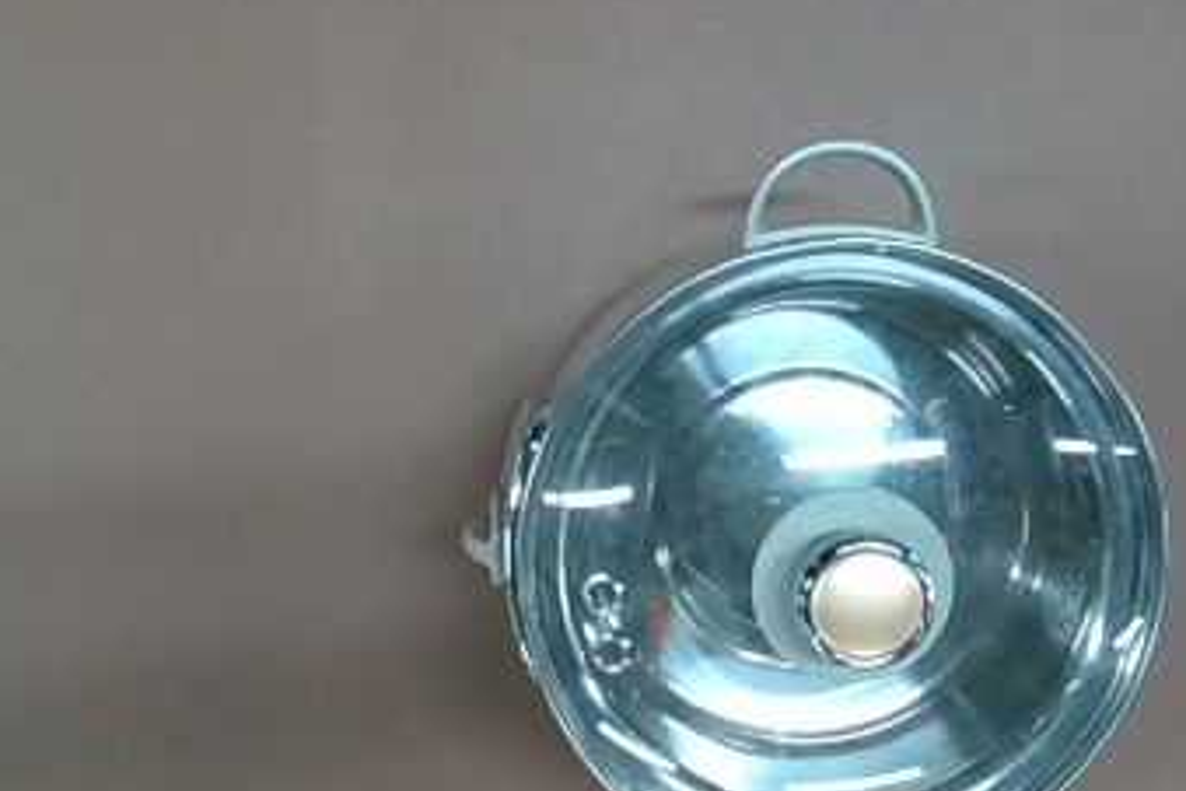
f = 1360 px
The pot at 823,533 wider than 10 cm?
A: Yes
B: No
A
Left or right: in which direction does the pot at 823,533 need to move to be horizontally centred, with the camera kept still?
A: right
B: left
B
